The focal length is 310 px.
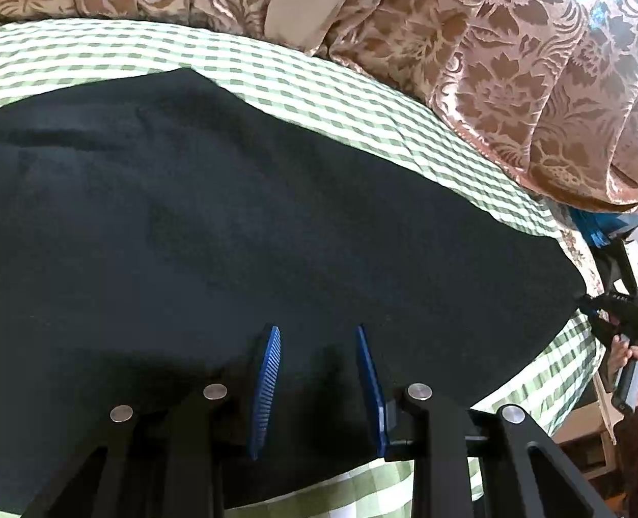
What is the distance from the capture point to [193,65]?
26.7 centimetres

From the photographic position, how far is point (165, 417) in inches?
2.66

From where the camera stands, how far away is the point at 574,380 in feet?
0.96

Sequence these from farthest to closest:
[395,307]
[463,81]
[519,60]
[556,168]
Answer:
[556,168], [463,81], [519,60], [395,307]

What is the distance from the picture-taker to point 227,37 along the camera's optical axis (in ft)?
1.07

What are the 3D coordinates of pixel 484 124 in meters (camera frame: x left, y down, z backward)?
(-0.321, -0.259, -0.507)

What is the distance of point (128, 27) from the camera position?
0.836 feet

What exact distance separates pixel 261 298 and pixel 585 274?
2.490ft

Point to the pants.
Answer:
(197, 232)

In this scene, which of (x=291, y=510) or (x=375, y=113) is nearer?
(x=291, y=510)

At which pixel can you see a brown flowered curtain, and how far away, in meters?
[498,49], 0.372 meters

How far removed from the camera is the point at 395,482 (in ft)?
0.44

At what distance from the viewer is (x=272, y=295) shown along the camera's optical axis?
0.15m

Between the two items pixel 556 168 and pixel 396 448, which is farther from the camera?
pixel 556 168

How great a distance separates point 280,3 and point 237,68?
0.15 m

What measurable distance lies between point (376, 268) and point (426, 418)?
0.390ft

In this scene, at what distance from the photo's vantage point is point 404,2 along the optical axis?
344 millimetres

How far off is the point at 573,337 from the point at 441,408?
45.7cm

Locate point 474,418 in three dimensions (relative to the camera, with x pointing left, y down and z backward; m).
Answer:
(-0.042, 0.043, -0.070)
